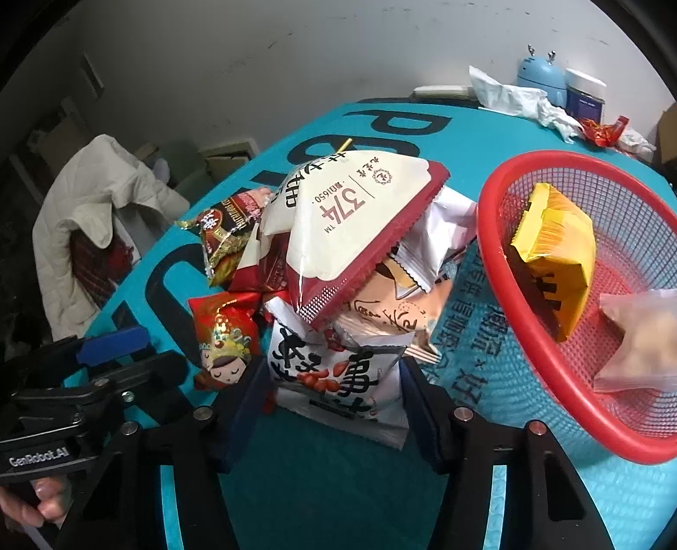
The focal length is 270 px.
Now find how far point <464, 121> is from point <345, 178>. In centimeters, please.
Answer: 30.3 centimeters
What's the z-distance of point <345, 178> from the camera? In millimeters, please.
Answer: 98 millimeters
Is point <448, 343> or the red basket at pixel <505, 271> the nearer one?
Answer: the red basket at pixel <505, 271>
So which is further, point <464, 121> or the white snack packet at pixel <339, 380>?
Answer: point <464, 121>
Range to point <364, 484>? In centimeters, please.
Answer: 9.1 centimeters
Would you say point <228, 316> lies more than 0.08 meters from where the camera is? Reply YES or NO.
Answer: YES
